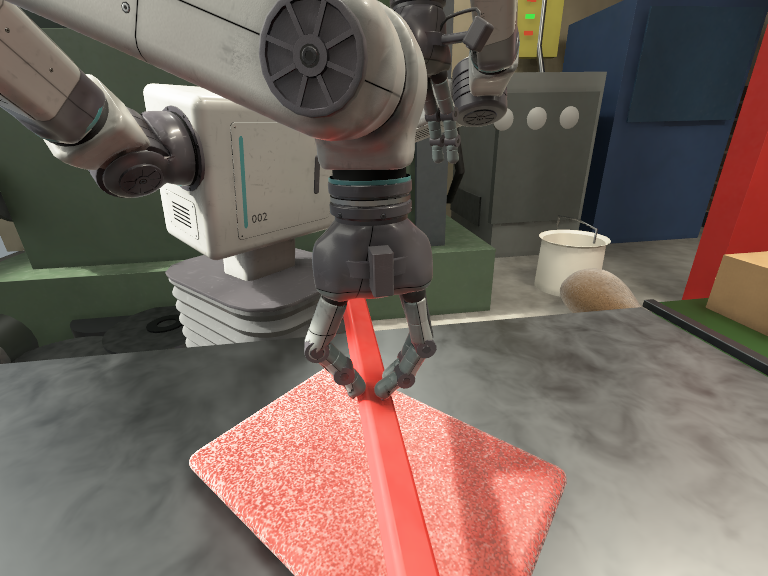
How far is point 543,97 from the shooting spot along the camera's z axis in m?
3.129

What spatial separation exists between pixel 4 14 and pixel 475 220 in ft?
12.502

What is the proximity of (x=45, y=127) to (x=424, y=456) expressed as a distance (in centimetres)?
55.0

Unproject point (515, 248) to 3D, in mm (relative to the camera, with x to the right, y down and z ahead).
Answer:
(1298, -390, 3661)

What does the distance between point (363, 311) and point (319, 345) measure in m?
0.145

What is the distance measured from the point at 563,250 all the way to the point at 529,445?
2573mm

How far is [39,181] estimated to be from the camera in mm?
2112

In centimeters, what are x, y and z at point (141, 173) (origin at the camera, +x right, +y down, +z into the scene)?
(-35.0, -16.5, 53.6)

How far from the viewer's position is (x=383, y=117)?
190mm

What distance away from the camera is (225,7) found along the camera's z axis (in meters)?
0.154

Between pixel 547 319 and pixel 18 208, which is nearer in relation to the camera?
pixel 547 319

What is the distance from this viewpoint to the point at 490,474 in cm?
35.1

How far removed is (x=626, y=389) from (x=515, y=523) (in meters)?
0.289

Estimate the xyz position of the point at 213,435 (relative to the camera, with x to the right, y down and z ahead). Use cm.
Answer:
(-20.0, 17.3, 43.6)

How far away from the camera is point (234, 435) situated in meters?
0.405

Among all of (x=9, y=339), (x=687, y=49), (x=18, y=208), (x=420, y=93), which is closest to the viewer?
(x=420, y=93)

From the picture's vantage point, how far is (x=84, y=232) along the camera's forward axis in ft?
7.369

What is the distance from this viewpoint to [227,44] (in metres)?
0.159

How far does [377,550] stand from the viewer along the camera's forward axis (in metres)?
0.290

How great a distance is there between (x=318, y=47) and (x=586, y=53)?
189.37 inches

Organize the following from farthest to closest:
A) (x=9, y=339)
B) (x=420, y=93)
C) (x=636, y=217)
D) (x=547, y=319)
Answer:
(x=636, y=217) > (x=9, y=339) > (x=547, y=319) > (x=420, y=93)

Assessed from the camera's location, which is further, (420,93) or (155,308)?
(155,308)

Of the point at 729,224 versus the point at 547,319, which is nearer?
the point at 547,319
